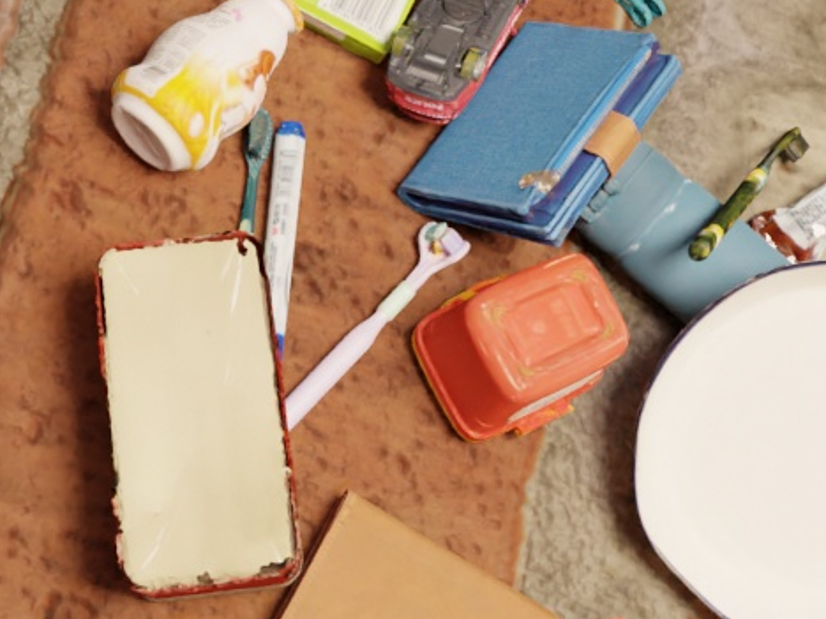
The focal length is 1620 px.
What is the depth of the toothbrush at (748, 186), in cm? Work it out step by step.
Opposite edges: (802, 133), (689, 255)
Real size across the view ≈ 9.0 cm
Size in the image = √((802 − 689)² + (255 − 133)²) = 166 px
Distance = focal length × real size / size in the image = 1620 × 9.0 / 166 = 87.8 cm
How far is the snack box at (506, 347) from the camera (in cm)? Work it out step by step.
Opposite edges: (431, 392), (615, 301)
Real size across the view ≈ 10.6 cm
Size in the image = √((615 − 431)² + (392 − 301)²) = 205 px
Distance = focal length × real size / size in the image = 1620 × 10.6 / 205 = 83.8 cm
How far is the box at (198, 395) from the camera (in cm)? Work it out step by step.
Opposite edges: (175, 240), (208, 593)
Real size across the view ≈ 16.9 cm
Size in the image = √((208 − 175)² + (593 − 240)²) = 355 px
Distance = focal length × real size / size in the image = 1620 × 16.9 / 355 = 77.1 cm
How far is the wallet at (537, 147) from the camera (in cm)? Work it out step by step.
Opposite edges: (616, 29), (473, 228)
Real size across the view ≈ 13.0 cm
Size in the image = √((616 − 473)² + (228 − 29)²) = 245 px
Distance = focal length × real size / size in the image = 1620 × 13.0 / 245 = 86.0 cm
